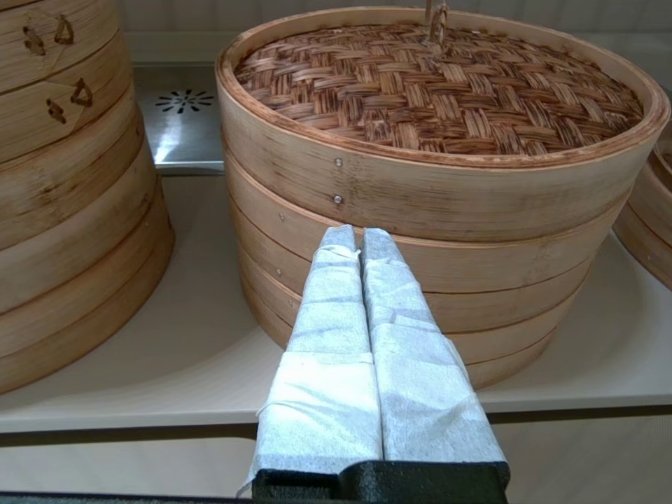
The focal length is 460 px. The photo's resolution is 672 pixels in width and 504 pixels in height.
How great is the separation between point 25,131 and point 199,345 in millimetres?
179

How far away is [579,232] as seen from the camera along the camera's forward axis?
9.75 inches

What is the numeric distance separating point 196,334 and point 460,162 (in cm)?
23.3

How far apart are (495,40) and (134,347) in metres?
0.35

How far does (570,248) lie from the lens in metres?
0.25

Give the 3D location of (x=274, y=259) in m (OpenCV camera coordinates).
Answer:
(-0.039, 0.005, 0.285)

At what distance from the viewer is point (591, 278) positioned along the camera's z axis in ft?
1.29

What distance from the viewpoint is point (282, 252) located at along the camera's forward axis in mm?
276

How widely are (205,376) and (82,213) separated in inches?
5.33

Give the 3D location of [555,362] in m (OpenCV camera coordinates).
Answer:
(0.159, 0.081, 0.336)

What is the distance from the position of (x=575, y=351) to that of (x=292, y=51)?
0.970ft

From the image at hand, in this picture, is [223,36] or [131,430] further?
[223,36]

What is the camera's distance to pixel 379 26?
14.17 inches

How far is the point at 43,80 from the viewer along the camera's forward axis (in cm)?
22.9

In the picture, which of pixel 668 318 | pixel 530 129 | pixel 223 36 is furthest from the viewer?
pixel 223 36

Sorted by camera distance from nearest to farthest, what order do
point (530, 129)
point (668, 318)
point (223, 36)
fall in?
point (530, 129) → point (668, 318) → point (223, 36)

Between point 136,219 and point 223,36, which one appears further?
point 223,36

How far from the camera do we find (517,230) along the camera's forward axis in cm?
23.5

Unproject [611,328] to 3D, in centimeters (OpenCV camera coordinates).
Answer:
(21.1, 5.9, 35.8)

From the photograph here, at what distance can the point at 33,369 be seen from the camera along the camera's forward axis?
0.30 meters

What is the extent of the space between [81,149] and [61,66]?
0.150 feet

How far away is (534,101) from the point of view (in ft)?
0.89
